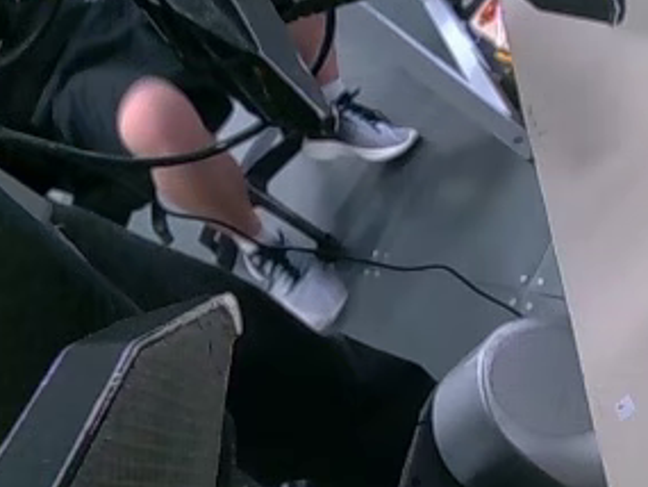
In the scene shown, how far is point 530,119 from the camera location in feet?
0.80

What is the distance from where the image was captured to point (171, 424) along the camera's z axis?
0.09 metres

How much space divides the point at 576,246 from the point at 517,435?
0.18m

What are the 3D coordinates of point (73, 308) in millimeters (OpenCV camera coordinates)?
(-61, 16, 233)

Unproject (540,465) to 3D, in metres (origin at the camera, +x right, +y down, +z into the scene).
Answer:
(0.090, 0.093, 0.362)

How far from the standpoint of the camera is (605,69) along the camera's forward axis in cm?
22.7

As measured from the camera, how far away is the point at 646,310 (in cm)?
17.7

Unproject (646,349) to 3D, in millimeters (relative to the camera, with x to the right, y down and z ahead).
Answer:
(65, 21, 172)

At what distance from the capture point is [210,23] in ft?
0.63

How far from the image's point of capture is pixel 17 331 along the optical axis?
0.714 feet

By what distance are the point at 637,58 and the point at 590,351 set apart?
0.266 feet

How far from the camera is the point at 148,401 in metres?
0.08

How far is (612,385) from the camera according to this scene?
0.576ft

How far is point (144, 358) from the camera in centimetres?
8.2
